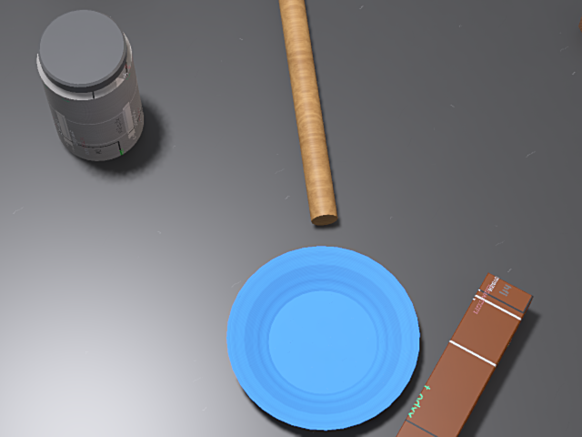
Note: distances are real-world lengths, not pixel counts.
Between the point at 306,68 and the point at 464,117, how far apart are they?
0.158m

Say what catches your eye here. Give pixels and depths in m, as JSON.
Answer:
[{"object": "jar", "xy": [90, 85], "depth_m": 1.356}]

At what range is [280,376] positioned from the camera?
140.7 cm

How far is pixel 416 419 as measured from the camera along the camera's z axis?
4.467 feet

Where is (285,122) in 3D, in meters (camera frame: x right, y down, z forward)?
(-0.006, -0.092, 1.509)

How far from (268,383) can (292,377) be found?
24 millimetres

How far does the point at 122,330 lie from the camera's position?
56.23 inches

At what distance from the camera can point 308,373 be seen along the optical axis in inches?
55.46

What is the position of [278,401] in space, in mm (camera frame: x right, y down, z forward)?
(-11, 161, 1387)

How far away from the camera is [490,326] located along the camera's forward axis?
139.4 cm

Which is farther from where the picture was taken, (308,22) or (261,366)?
(308,22)

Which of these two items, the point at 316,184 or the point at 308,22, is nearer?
the point at 316,184

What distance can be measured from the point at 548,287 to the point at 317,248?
8.45 inches

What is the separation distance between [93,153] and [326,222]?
0.226 meters

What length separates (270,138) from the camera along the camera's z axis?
150.3 cm

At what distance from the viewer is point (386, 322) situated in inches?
55.97

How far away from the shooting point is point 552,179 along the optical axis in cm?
148.7
